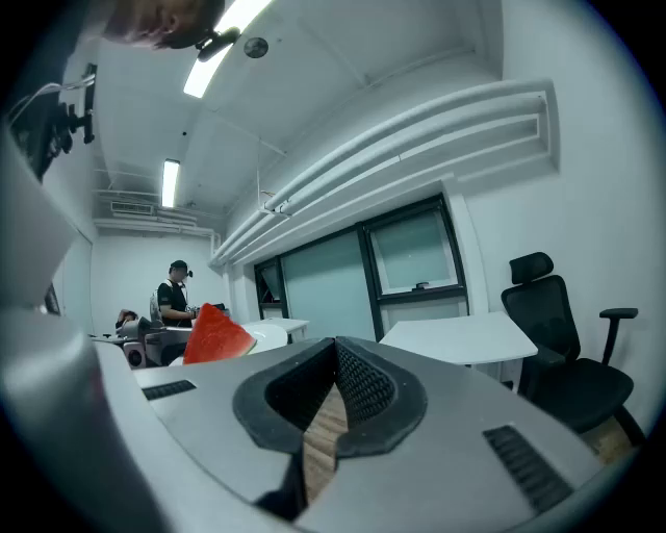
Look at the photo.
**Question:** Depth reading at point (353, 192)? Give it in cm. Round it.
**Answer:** 145

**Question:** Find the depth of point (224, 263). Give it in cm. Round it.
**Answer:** 340

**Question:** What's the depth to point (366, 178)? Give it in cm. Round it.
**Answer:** 127

